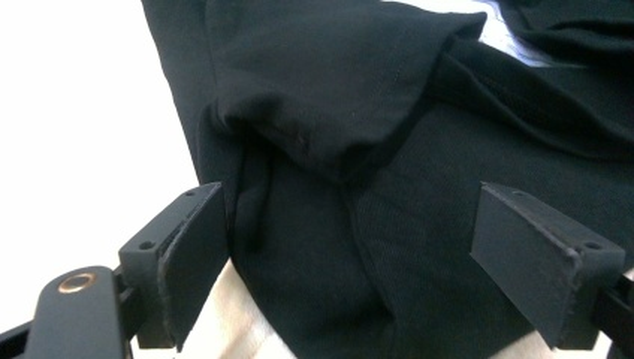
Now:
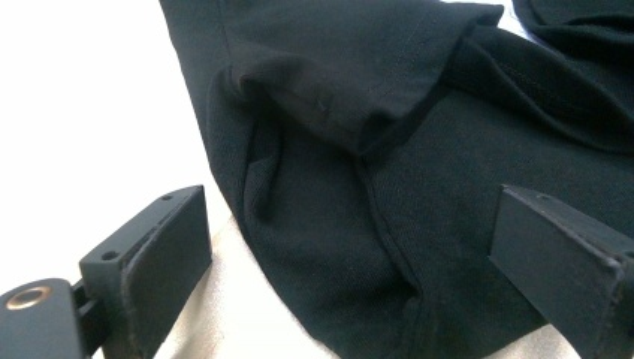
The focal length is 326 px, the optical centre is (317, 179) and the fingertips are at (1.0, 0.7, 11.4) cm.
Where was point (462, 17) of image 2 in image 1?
[440, 32]
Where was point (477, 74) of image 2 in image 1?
[458, 87]
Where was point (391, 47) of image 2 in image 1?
[372, 65]
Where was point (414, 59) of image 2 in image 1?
[396, 77]
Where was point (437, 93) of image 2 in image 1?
[421, 107]
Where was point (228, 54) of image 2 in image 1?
[214, 86]
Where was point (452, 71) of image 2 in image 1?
[433, 85]
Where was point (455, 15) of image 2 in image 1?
[433, 31]
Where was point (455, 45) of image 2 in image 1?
[434, 61]
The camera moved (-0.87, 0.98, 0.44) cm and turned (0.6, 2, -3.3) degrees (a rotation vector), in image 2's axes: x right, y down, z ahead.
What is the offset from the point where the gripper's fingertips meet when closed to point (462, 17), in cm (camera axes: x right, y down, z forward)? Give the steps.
In image 1: (440, 32)
Lens distortion: small
Corrected for the turn = (440, 32) rotated by (-0.6, -2, 3.3) degrees = (435, 45)
Parallax in y = 45 − 17 = 28 px
Pixels from centre = 45 − 179 = -134 px
Depth = (focal length × move down − pixels from centre × move ahead) / parallax = (326 × 0.98 − (-134) × 0.44) / 28 = (319.48 − (-58.96)) / 28 = 378.44 / 28 = 13.5 cm
Right of the camera = (x − centre x) × depth / focal length = (462 − 317) × 13.5 / 326 = 6.0 cm
Down from the camera = (y − centre y) × depth / focal length = (17 − 179) × 13.5 / 326 = -6.7 cm
From the fingertips = (right, down, depth) − fingertips = (6.0, -6.7, 13.5) − (1.0, 0.7, 11.4) = (5.0, -7.4, 2.1) cm
If I closed now, would that point be between the fingertips? no
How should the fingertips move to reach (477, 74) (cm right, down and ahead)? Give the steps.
In image 1: (458, 87)
Lens distortion: small
Corrected for the turn = (458, 87) rotated by (-0.6, -2, 3.3) degrees = (449, 100)
Parallax in x = 449 − 477 = -28 px
Pixels from centre = 449 − 317 = 132 px
Depth = (focal length × move right − pixels from centre × move ahead) / parallax = (326 × (-0.87) − 132 × 0.44) / (-28) = (-283.62 − 58.08) / (-28) = -341.7 / (-28) = 12.2 cm
Right of the camera = (x − centre x) × depth / focal length = (477 − 317) × 12.2 / 326 = 6.0 cm
Down from the camera = (y − centre y) × depth / focal length = (74 − 179) × 12.2 / 326 = -3.9 cm
From the fingertips = (right, down, depth) − fingertips = (6.0, -3.9, 12.2) − (1.0, 0.7, 11.4) = (5.0, -4.6, 0.8) cm
If I closed now, would that point be between the fingertips? no
